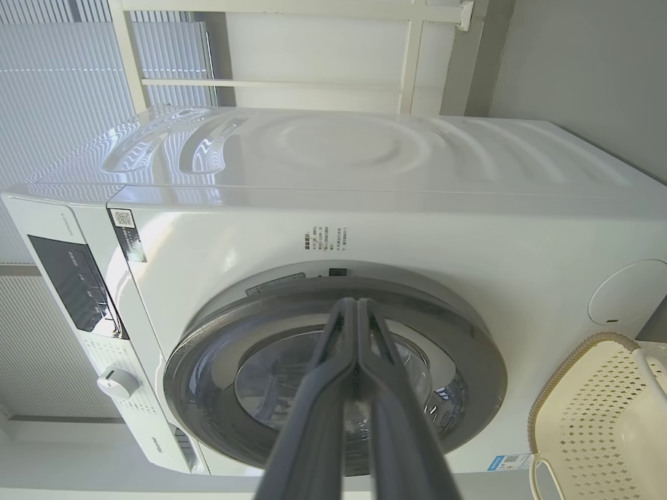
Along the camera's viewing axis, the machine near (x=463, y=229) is 14 in out.
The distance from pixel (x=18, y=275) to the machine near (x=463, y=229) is 72 in.
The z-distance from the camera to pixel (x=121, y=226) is 14 in.
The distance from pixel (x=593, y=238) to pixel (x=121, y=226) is 19 in.
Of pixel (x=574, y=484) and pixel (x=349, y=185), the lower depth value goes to pixel (x=349, y=185).
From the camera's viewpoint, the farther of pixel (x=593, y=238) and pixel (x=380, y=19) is pixel (x=380, y=19).
